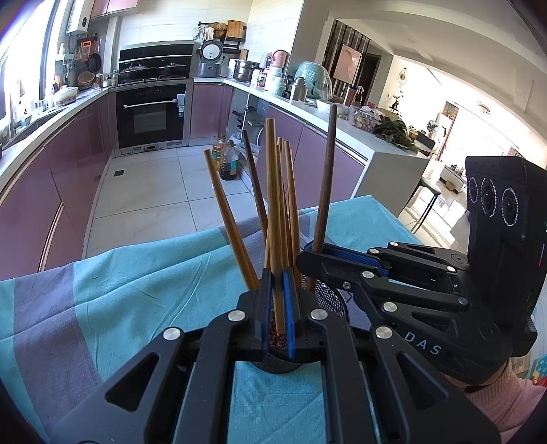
If you measured straight from pixel (x=127, y=83) to pixel (x=168, y=145) with a ruler, what would you get?
(A) 59 centimetres
(B) 89 centimetres
Answer: (B)
I'd like to know the distance between pixel (x=429, y=175) and pixel (x=368, y=191).
(A) 637 centimetres
(B) 983 centimetres
(C) 412 centimetres
Answer: (C)
Compute the norm of the vector from pixel (x=222, y=117) to pixel (x=173, y=247).
(A) 51 centimetres
(B) 104 centimetres
(C) 214 centimetres
Answer: (C)
Of pixel (x=173, y=247) and pixel (x=368, y=191), which sits deeper in the scene?
(A) pixel (x=368, y=191)
(B) pixel (x=173, y=247)
Answer: (A)
Along the optical axis, what's the offset from pixel (x=127, y=83) to pixel (x=429, y=175)?
(A) 407 centimetres
(B) 756 centimetres
(C) 1404 centimetres
(D) 219 centimetres
Answer: (D)
Estimate the camera's range to pixel (x=168, y=145).
(A) 353 centimetres
(B) 198 centimetres
Answer: (B)
Does pixel (x=276, y=104) appear deeper in the image than pixel (x=222, y=117)?
(A) No
(B) Yes
Answer: (A)
